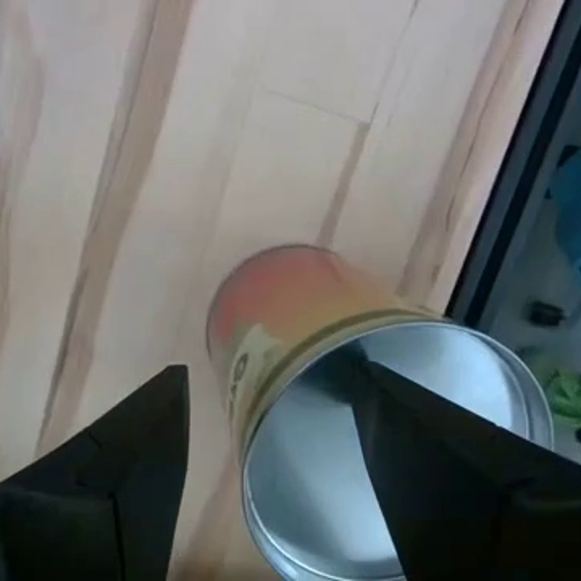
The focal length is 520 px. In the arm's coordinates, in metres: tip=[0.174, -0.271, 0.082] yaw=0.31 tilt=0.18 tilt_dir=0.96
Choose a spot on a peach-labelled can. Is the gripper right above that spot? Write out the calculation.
Peach-labelled can: at (291, 323)
Where the gripper would land: (270, 386)
Error right in the picture ≈ 0.007 m
Error up in the picture ≈ 0.011 m
Picture right, in the arm's axes = (cos(yaw), sin(yaw)) = (cos(0.31), sin(0.31)) = (0.952, 0.305)
Picture up, in the arm's axes = (-sin(yaw), cos(yaw)) = (-0.305, 0.952)
Move = error right · picture right + error up · picture up = 0.007 · (0.952, 0.305) + 0.011 · (-0.305, 0.952) = (0.003, 0.013) m
Target = tip + move = (0.174, -0.271) + (0.003, 0.013) = (0.177, -0.258) m
Length of the move = √(0.003² + 0.013²) = 0.013 m
Lined up (within 0.02 m)? 0.013 < 0.02, so yes
